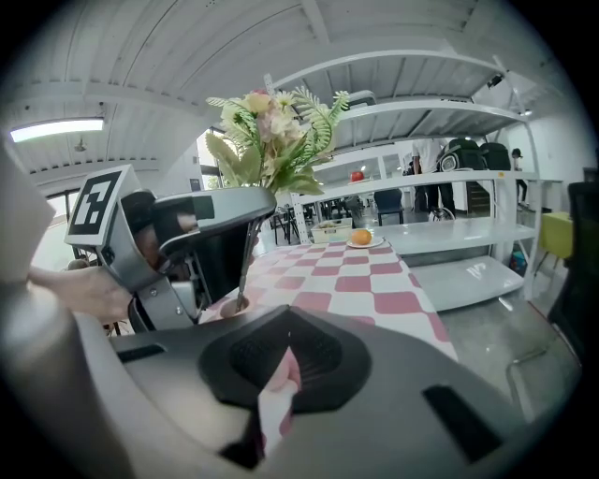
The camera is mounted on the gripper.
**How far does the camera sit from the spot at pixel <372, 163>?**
4.92 metres.

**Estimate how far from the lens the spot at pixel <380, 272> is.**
0.33 metres.

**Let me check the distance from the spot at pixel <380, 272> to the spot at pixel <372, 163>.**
6.34 metres.

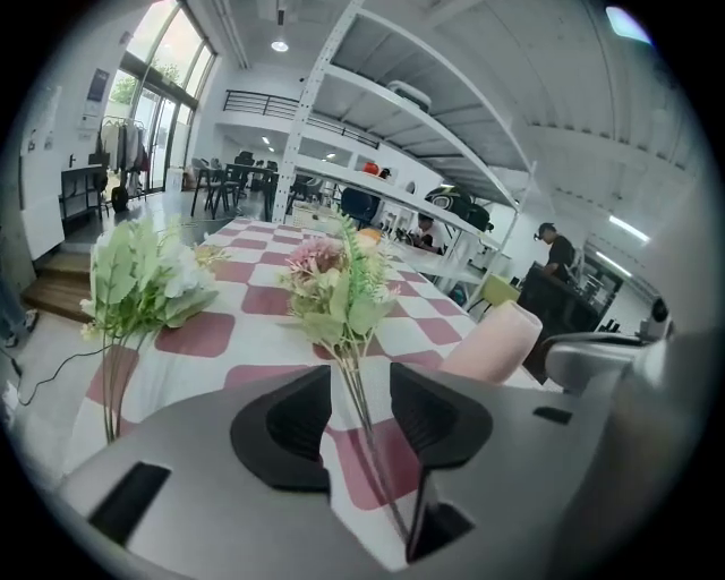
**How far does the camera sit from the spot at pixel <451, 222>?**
1.03 metres.

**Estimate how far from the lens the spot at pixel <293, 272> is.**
0.17 metres.

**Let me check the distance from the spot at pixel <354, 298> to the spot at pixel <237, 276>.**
0.21 metres.

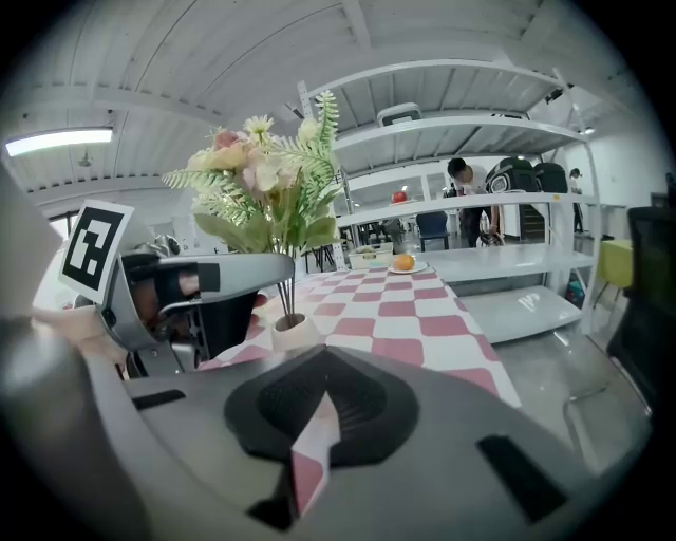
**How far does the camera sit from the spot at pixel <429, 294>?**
0.37 metres.

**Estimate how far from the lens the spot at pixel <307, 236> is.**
0.15 metres.

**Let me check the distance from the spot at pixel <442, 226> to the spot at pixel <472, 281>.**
1.49 metres.

